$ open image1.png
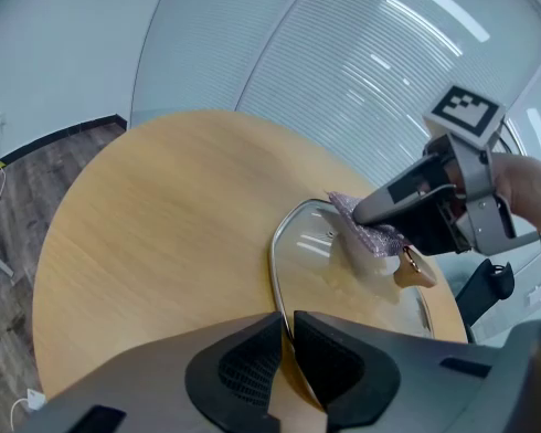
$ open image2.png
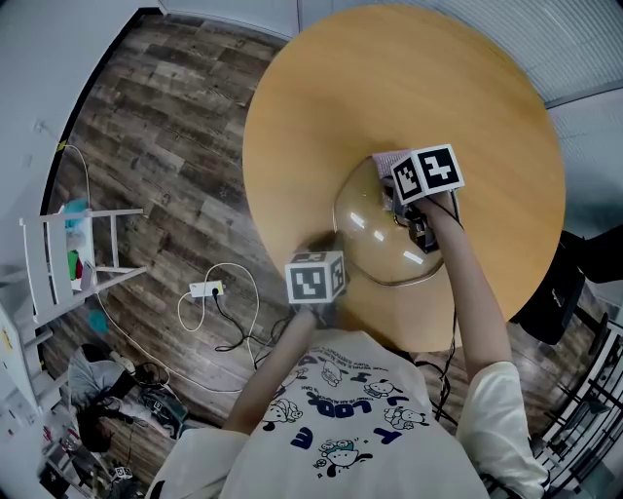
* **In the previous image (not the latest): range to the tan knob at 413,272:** 6 inches.
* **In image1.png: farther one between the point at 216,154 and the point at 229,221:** The point at 216,154.
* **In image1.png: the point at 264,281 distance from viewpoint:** 5 inches.
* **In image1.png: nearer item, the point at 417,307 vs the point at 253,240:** The point at 253,240.
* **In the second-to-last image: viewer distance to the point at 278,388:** 3 inches.
